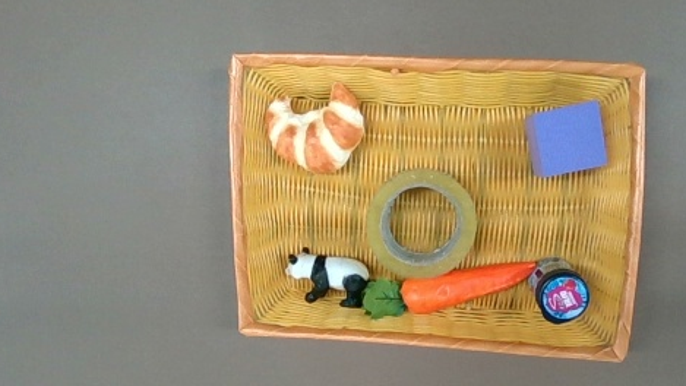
Which of the tape or the basket at pixel <446, 114> would throw a shadow covering less area if both stood equally far from a single light?
The tape.

To back away from the basket at pixel <446, 114>, should the gripper move toward the left or right side of the image?
Left.

Would rotating the camera to the left push the basket at pixel <446, 114> further from the centre of view?
Yes.

Which of the tape or the basket at pixel <446, 114> would leave less free room in a box after being packed?
The basket.

